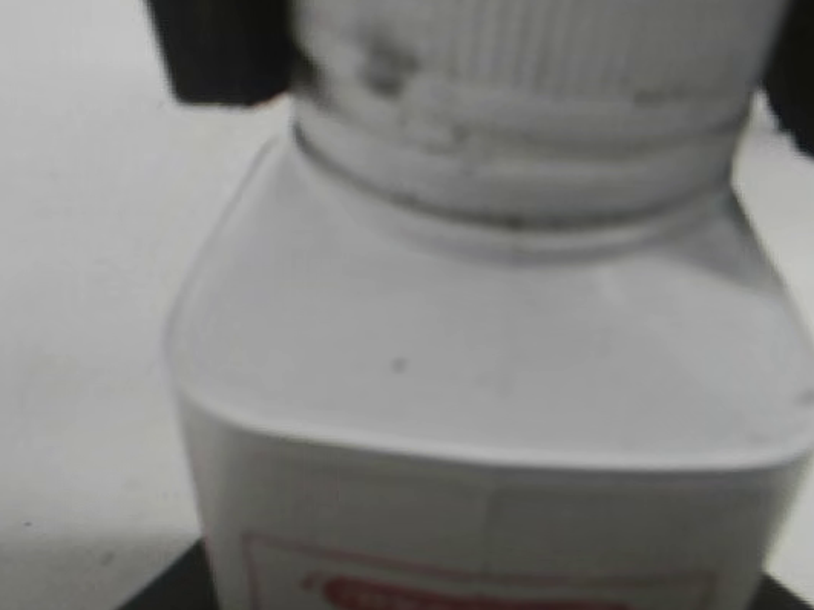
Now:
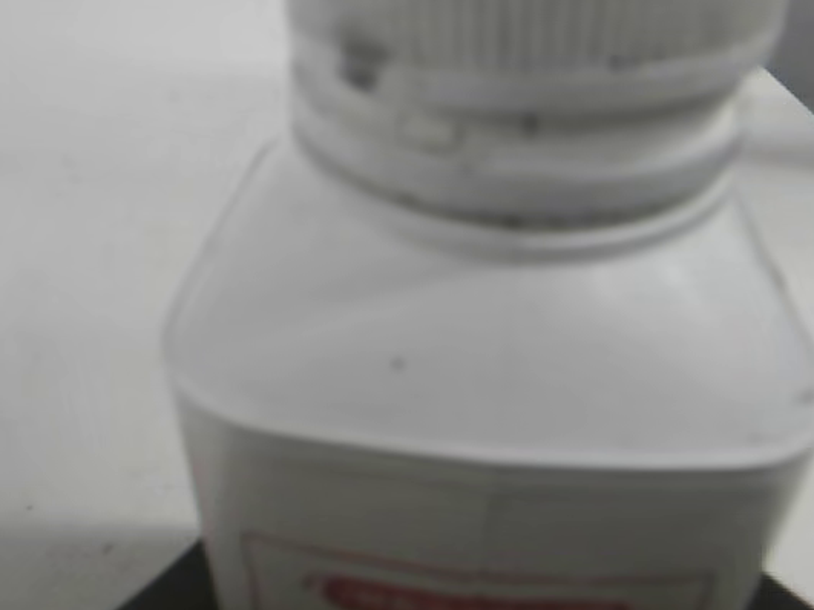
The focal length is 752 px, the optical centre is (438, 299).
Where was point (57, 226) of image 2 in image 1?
[48, 240]
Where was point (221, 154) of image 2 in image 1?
[210, 160]
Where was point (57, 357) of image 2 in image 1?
[51, 371]
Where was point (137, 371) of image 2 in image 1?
[131, 380]
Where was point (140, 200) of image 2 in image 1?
[130, 210]
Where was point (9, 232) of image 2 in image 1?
[1, 248]
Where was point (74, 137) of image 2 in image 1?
[63, 151]
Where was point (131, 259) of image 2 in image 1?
[122, 269]
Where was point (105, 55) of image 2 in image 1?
[91, 69]
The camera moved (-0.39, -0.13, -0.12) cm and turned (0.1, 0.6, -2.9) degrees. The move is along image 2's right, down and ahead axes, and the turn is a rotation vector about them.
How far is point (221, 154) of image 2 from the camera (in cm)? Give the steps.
Match in image 1: (210, 160)
Lens distortion: small
With the camera's turn undone = (210, 160) rotated by (-0.1, -0.6, 2.9) degrees = (209, 149)
Shift in x = 209 - 221 = -12 px
Pixels from centre = 209 - 438 = -229 px
Depth = (focal length * move right - pixels from centre * move ahead) / shift = (752 * (-0.39) - (-229) * (-0.12)) / (-12) = (-293.28 - 27.48) / (-12) = -320.76 / (-12) = 26.7 cm
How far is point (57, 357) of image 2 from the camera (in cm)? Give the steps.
Match in image 1: (51, 371)
Lens distortion: small
With the camera's turn undone = (51, 371) rotated by (-0.1, -0.6, 2.9) degrees = (38, 353)
Shift in x = 38 - 57 = -19 px
Pixels from centre = 38 - 438 = -400 px
Depth = (focal length * move right - pixels from centre * move ahead) / shift = (752 * (-0.39) - (-400) * (-0.12)) / (-19) = (-293.28 - 48) / (-19) = -341.28 / (-19) = 18.0 cm
